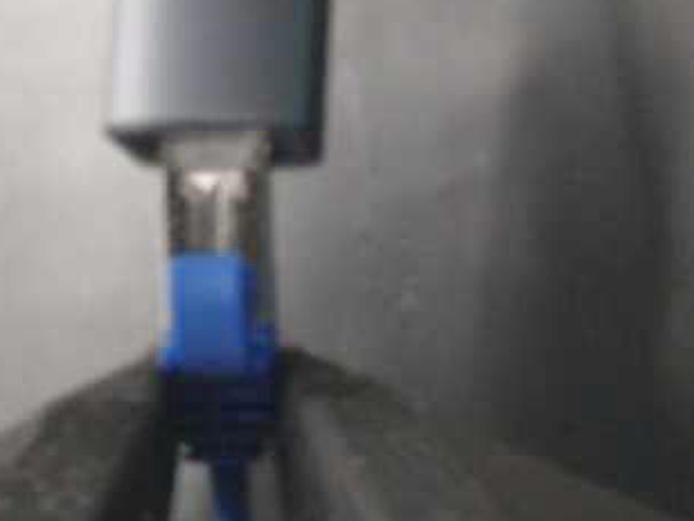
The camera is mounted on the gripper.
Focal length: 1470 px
How much distance separates the camera from pixel (537, 43)? Answer in a sentence.
Answer: That's 241mm.
I need to know if pixel (591, 319) is closer than 100mm to the camera. Write 1 for yes and 0 for no.
Answer: 0
Tell me how far into the scene pixel (375, 355) sits, measured from the camera. Answer in a sentence.
Answer: I'd say 224mm.
What's the distance to pixel (260, 343) from the camera position? Tell me briefly.
Answer: Close to 152mm.
